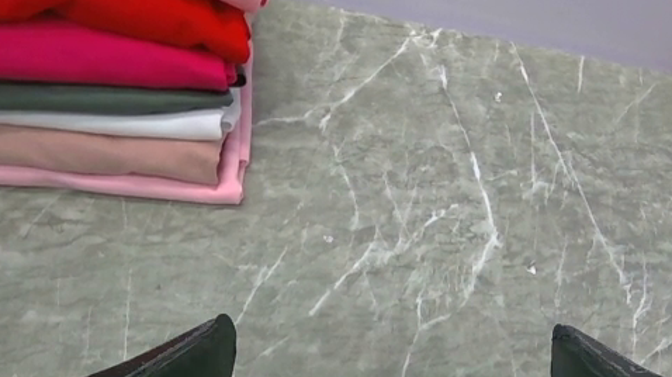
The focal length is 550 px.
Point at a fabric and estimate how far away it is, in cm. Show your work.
Pixel: (47, 51)
Edge pixels: (98, 83), (101, 31)
Span in pixels = √((101 - 98)² + (83 - 31)²) = 52 px
Real span ≈ 3.1 cm
Depth = focal length × real span / span in pixels = 550 × 3.1 / 52 = 32.8 cm
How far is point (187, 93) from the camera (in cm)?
36.3
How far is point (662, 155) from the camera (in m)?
0.60
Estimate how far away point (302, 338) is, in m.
0.39
